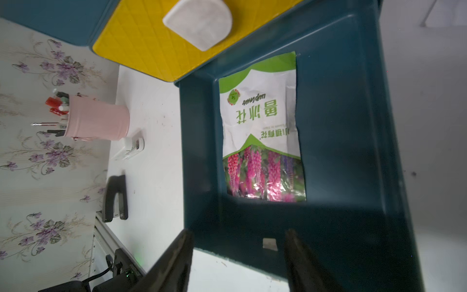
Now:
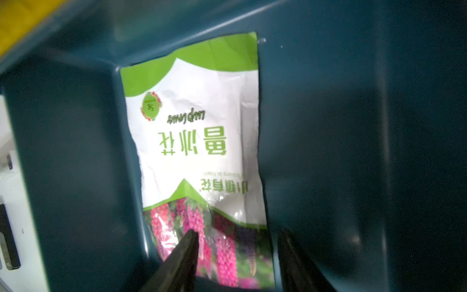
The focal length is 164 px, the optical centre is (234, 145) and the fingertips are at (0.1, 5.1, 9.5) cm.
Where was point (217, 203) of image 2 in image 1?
[270, 144]
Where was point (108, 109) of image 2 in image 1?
[208, 102]
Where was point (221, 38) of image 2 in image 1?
[276, 56]
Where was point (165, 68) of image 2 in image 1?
[243, 75]
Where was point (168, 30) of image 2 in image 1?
[247, 56]
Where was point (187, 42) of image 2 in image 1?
[257, 60]
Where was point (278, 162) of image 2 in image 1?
[307, 120]
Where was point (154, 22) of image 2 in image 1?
[242, 52]
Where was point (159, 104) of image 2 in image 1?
[238, 95]
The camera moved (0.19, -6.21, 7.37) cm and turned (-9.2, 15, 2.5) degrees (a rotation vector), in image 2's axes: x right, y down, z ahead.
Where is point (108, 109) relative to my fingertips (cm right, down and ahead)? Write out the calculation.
In image 1: (208, 102)
Lens distortion: small
Corrected for the turn = (208, 102) rotated by (9.2, -15, -2.5) degrees = (155, 69)
Disparity in x = 155 - 108 = 47 px
Pixels from centre = 155 - 234 = -79 px
Depth = (focal length * move right - pixels from centre * move ahead) / disparity = (164 * 0.19 - (-79) * 7.37) / 47 = (31.16 - (-582.23)) / 47 = 613.39 / 47 = 13.1 cm
Right of the camera ~ -10.1 cm
Down from the camera ~ -2.6 cm
From the fingertips = (right, down, depth) - fingertips = (-10.1, -2.6, 13.1) - (0.1, 5.1, 9.5) = (-10.2, -7.7, 3.6) cm
Between the fingers? no
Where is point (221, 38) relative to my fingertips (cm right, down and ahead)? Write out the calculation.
In image 1: (276, 56)
Lens distortion: small, but non-square pixels can throw off triangulation
Estimated depth ~ 9.8 cm
Right of the camera ~ -0.7 cm
Down from the camera ~ -6.0 cm
From the fingertips = (right, down, depth) - fingertips = (-0.7, -6.0, 9.8) - (0.1, 5.1, 9.5) = (-0.8, -11.1, 0.3) cm
Between the fingers? no
